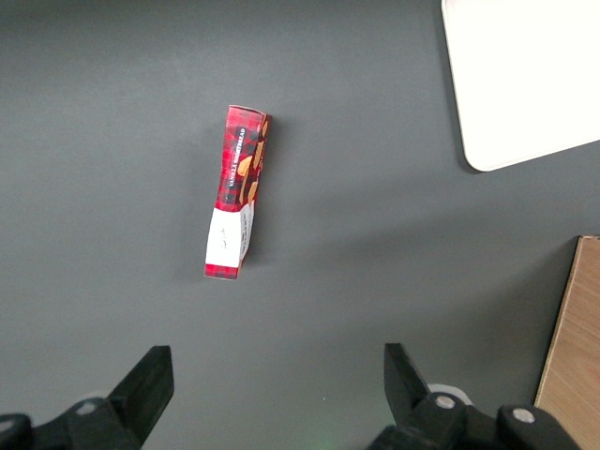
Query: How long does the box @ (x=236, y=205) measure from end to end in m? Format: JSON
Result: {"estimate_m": 0.231}
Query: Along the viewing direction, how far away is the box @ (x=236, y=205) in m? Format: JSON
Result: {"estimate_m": 0.482}
